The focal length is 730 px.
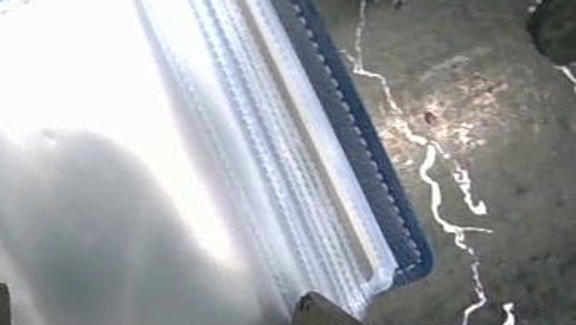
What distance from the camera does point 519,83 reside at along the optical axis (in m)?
0.181

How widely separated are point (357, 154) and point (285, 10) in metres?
0.036

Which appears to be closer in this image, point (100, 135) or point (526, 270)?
point (100, 135)

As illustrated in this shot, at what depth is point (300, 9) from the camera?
0.162 meters

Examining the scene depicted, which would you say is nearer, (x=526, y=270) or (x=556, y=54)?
(x=556, y=54)

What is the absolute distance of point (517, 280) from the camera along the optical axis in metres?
0.188

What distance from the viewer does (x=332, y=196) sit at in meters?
0.162

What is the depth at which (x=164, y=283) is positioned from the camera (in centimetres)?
14.8

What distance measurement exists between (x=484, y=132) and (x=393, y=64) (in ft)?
0.090

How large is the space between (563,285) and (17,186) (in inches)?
5.26

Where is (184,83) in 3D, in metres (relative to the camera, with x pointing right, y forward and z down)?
(-0.021, 0.143, -0.015)

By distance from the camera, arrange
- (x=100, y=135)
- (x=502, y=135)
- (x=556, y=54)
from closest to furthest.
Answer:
(x=556, y=54) < (x=100, y=135) < (x=502, y=135)

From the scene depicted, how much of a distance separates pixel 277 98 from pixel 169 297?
0.154 feet

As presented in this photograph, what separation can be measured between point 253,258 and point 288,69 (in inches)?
1.58

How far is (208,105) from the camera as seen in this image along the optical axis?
14.5 cm

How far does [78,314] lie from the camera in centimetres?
14.8

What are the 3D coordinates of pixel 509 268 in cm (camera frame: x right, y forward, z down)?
(5.3, 18.8, 2.6)

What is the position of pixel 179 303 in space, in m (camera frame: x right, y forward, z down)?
(-0.023, 0.149, 0.030)

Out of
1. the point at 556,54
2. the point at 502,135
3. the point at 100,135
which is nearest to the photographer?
the point at 556,54

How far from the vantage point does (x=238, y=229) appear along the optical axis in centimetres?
14.9

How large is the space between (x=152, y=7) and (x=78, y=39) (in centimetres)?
1.5

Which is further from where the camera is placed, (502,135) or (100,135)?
(502,135)

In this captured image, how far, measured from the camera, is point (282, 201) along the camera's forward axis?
0.503ft
